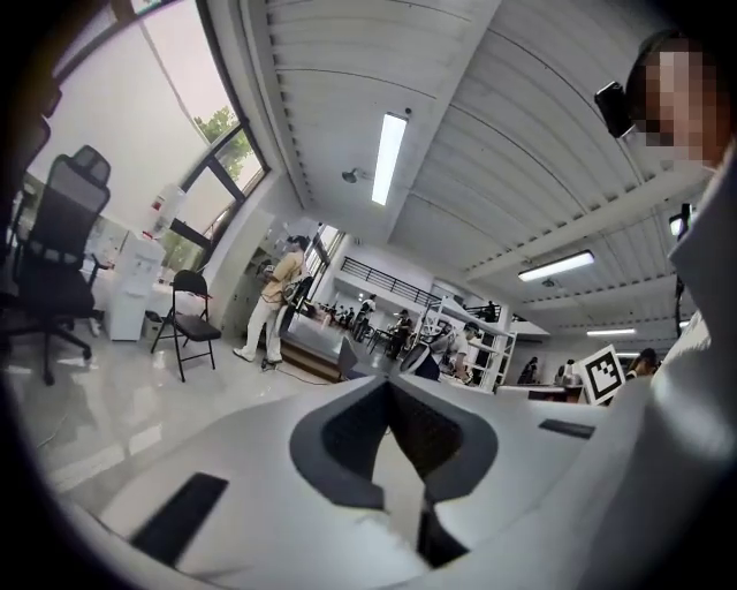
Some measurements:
* **measured depth of the spot at 346,358:** 1.8m
* **the spot at 524,242 depth (from camera):** 2.0m
* **distance the spot at 346,358 to the spot at 437,173:** 2.3m
